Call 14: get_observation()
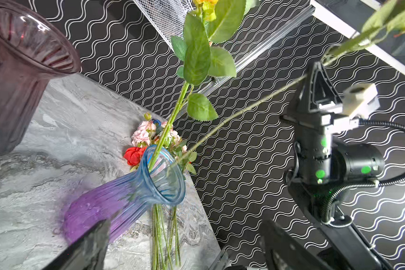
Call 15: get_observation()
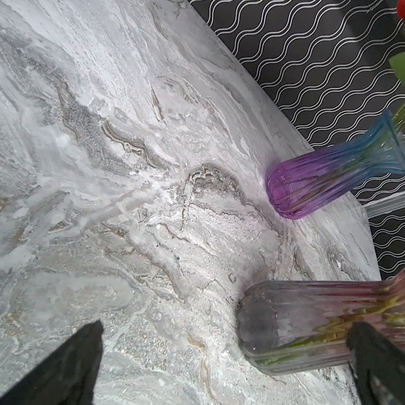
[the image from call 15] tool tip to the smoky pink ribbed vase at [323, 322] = 21 centimeters
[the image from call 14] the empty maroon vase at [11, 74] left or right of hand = left
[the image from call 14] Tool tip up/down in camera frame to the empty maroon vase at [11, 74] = up
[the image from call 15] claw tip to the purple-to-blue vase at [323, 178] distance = 39 centimeters
